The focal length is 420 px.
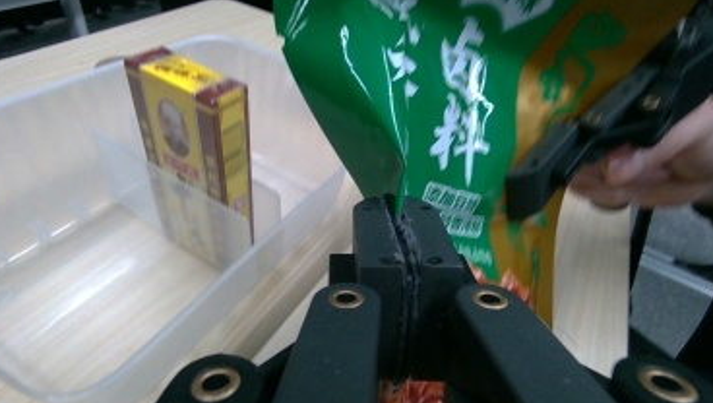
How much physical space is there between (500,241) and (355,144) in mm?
76

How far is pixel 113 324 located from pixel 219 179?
0.346 ft

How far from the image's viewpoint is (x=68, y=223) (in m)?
0.27

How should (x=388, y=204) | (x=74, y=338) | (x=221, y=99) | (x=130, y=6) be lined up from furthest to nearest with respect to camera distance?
(x=130, y=6), (x=74, y=338), (x=221, y=99), (x=388, y=204)

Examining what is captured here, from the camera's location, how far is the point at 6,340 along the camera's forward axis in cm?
21.8

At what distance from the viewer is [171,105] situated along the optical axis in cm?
20.1

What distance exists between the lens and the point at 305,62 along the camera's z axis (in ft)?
0.39

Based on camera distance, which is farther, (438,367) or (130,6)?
(130,6)

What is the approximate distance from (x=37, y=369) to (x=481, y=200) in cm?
23.1

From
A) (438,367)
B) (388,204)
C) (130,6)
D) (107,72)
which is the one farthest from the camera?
(130,6)

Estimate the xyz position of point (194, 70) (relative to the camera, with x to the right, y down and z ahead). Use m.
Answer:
(-0.077, -0.063, 0.201)

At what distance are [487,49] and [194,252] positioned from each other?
0.21 meters

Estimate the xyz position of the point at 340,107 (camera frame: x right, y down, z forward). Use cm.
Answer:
(-0.5, -2.7, 12.1)

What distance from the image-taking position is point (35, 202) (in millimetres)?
251

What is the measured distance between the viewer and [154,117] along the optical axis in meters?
0.21

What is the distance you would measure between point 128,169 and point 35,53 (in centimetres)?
29.2

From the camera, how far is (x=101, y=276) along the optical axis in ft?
0.83

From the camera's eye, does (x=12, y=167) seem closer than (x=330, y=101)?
No

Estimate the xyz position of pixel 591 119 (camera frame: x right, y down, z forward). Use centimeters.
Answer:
(9.3, -3.3, 16.6)

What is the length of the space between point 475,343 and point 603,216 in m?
0.38

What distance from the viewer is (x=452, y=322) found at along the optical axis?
0.240 ft

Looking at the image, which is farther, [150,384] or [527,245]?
[150,384]

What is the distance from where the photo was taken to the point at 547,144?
6.43 inches
